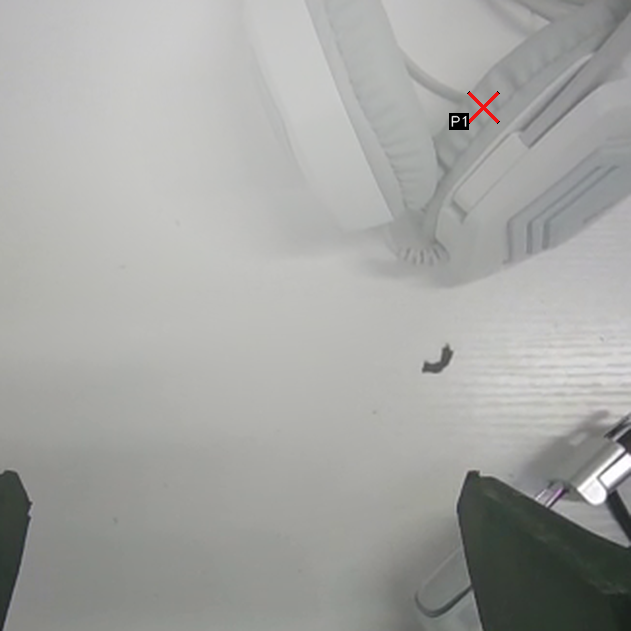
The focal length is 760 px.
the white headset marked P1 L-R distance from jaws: Right by 3 inches
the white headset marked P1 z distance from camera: 10 inches
